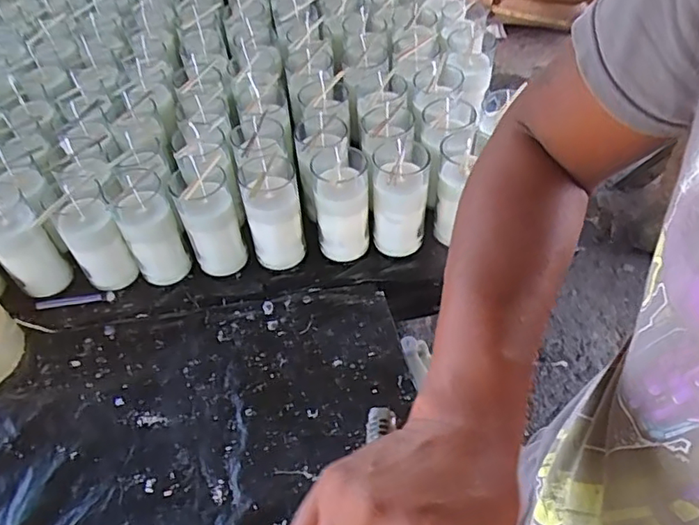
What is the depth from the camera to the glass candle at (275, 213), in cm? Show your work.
Edge pixels: (263, 156), (283, 271)
Real span across the line of sight ≈ 14.5 cm
Span in the image = sqrt((283 - 263)^2 + (271 - 156)^2) = 117 px
Focal length ≈ 550 px
Depth = focal length * real span / span in the image = 550 * 14.5 / 117 = 68.2 cm
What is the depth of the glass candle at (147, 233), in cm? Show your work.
Edge pixels: (124, 168), (175, 284)
Real span across the line of sight ≈ 15.5 cm
Span in the image = sqrt((175 - 124)^2 + (284 - 168)^2) = 127 px
Depth = focal length * real span / span in the image = 550 * 15.5 / 127 = 67.1 cm
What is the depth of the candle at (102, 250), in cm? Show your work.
Edge pixels: (74, 202), (120, 290)
Real span across the line of sight ≈ 12.3 cm
Span in the image = sqrt((120 - 74)^2 + (290 - 202)^2) = 99 px
Depth = focal length * real span / span in the image = 550 * 12.3 / 99 = 68.3 cm
